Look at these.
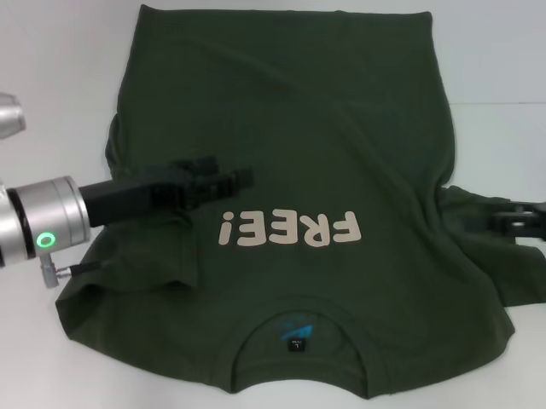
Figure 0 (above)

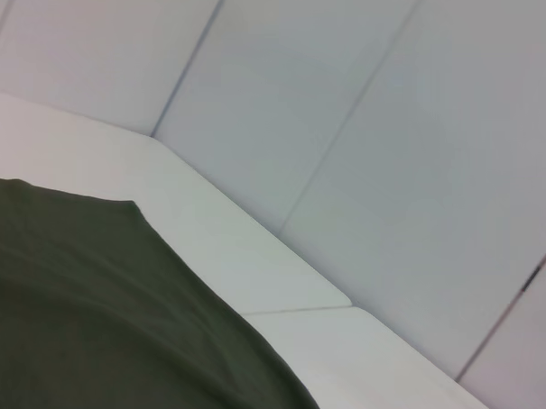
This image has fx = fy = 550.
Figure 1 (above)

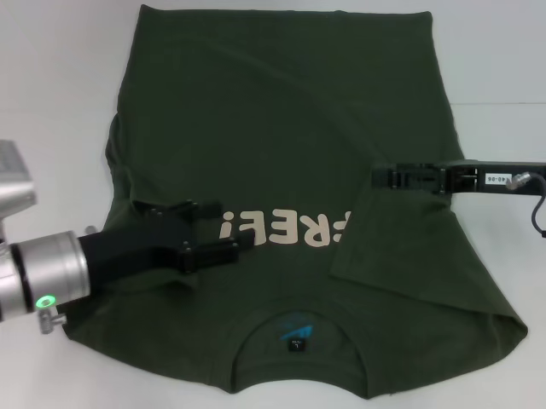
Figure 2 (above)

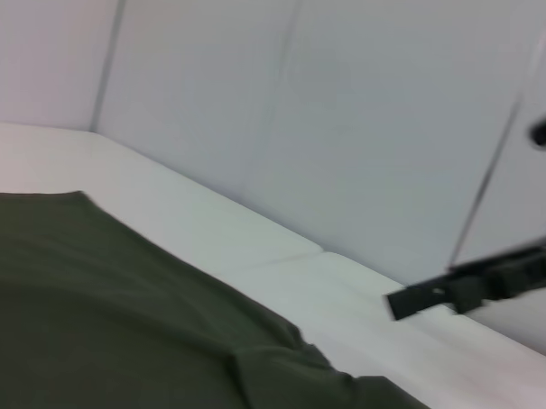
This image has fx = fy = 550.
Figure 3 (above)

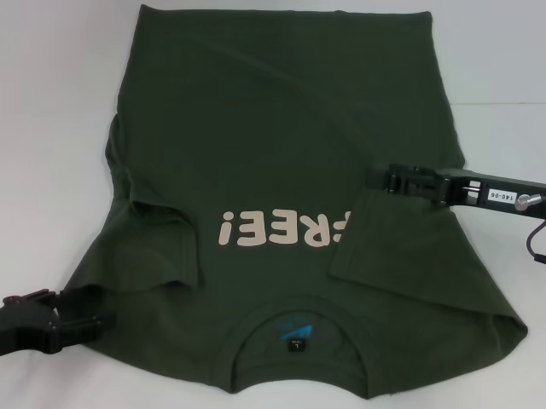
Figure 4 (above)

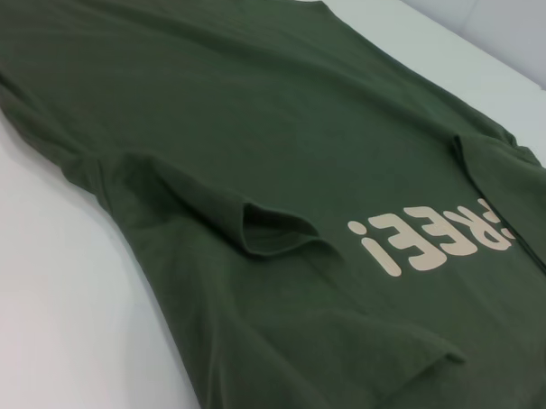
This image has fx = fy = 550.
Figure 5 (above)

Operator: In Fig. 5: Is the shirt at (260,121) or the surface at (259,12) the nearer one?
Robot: shirt at (260,121)
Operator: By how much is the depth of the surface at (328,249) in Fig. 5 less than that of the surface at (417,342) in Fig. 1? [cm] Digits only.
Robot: 51.2
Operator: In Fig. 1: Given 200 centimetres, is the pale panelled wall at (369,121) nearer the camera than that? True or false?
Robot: True
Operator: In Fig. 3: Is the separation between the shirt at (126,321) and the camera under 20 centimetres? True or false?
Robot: False
